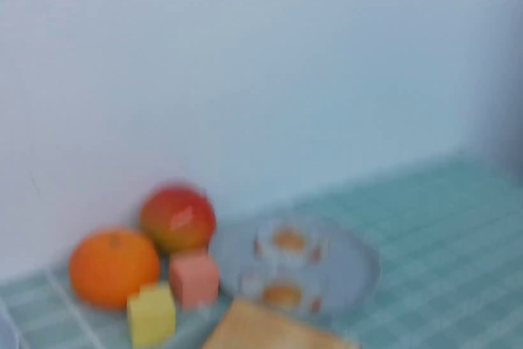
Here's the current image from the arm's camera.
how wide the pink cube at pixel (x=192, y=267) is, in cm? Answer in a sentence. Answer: The physical width of the pink cube at pixel (x=192, y=267) comes out to 4.6 cm.
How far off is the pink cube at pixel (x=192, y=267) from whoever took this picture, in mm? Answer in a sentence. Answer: The depth of the pink cube at pixel (x=192, y=267) is 547 mm.
